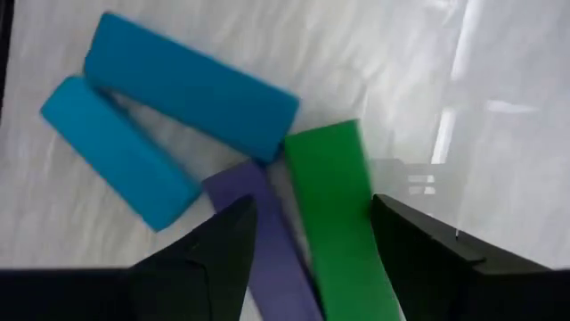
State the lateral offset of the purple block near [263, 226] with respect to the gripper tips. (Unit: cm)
Best guess: 1.9 cm left.
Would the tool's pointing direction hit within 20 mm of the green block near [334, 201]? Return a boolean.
True
